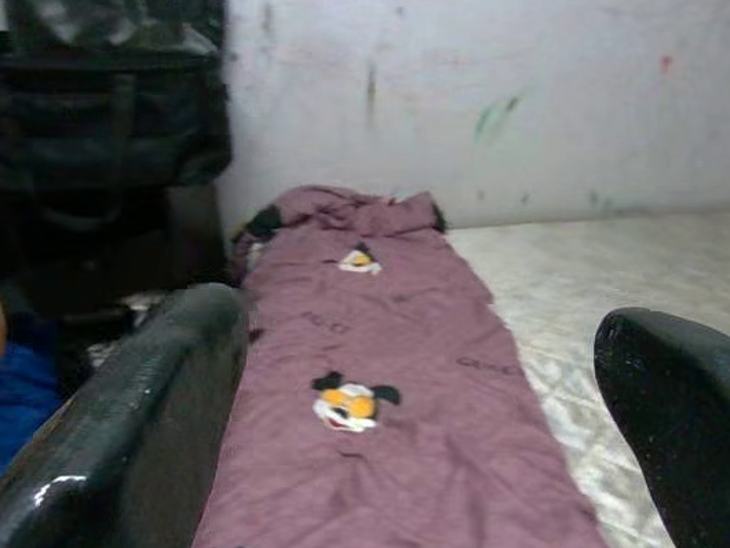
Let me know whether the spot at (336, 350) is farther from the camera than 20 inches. yes
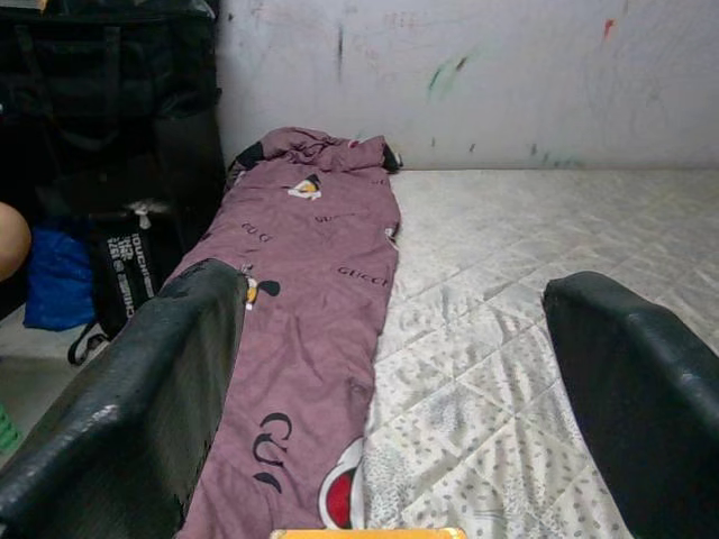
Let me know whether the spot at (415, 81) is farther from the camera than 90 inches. no
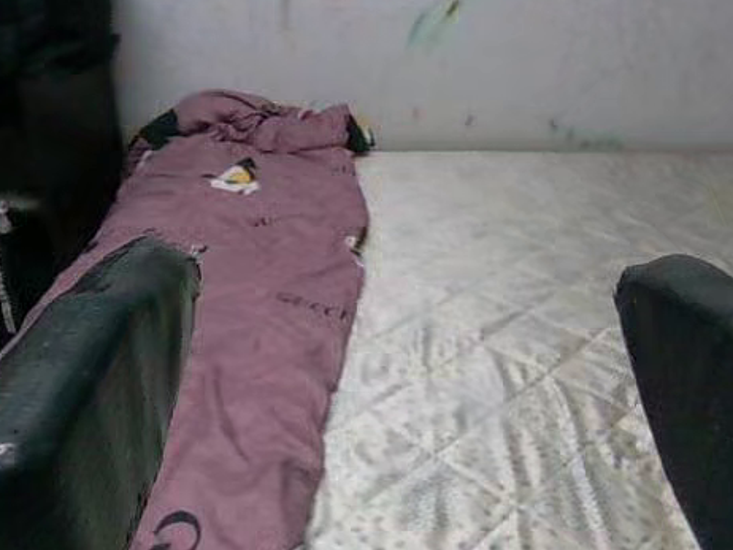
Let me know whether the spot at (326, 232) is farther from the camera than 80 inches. no
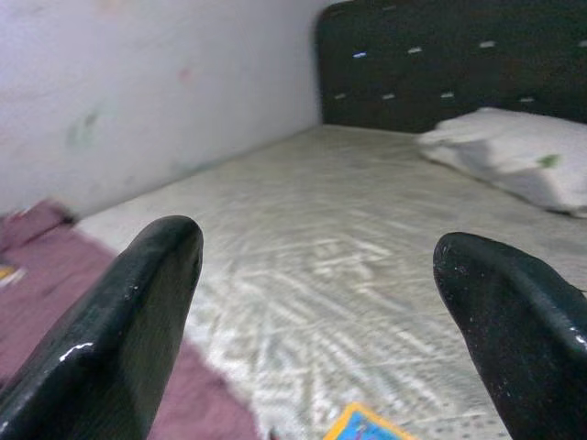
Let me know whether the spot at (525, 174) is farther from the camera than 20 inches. yes
